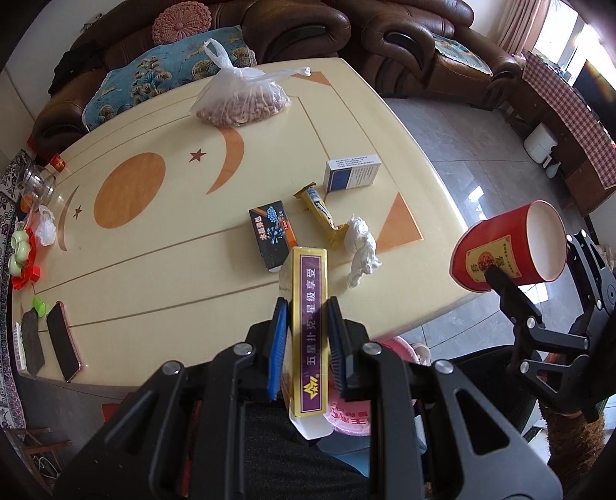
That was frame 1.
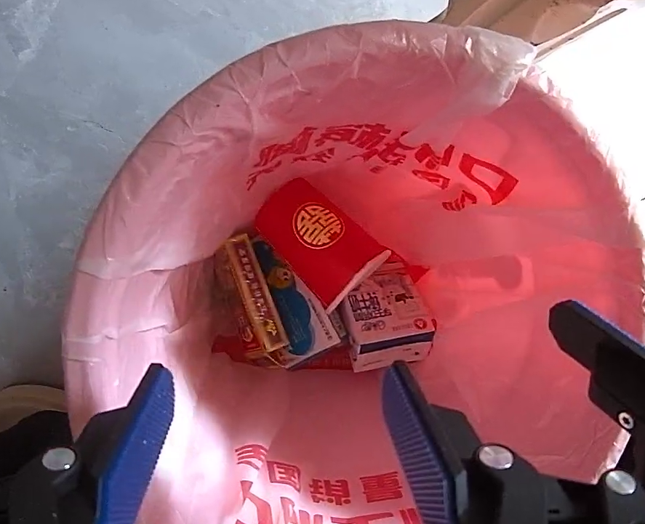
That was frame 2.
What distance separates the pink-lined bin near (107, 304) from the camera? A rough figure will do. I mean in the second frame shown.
Around 134 mm
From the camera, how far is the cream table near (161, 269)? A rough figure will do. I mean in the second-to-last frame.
Around 327 mm
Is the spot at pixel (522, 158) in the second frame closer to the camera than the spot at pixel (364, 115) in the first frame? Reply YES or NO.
YES
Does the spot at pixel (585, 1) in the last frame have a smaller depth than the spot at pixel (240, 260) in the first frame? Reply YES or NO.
YES
